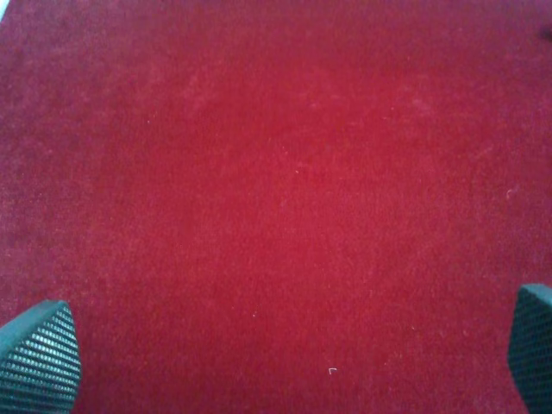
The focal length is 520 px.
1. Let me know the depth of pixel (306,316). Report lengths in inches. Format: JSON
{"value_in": 14.8}
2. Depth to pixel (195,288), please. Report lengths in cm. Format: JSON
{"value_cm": 38.3}
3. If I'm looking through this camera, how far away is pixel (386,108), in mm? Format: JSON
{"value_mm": 491}
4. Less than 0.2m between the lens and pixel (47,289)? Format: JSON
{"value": false}
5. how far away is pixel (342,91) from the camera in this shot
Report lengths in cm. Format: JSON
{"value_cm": 50.1}
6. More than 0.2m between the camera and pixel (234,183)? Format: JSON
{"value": true}
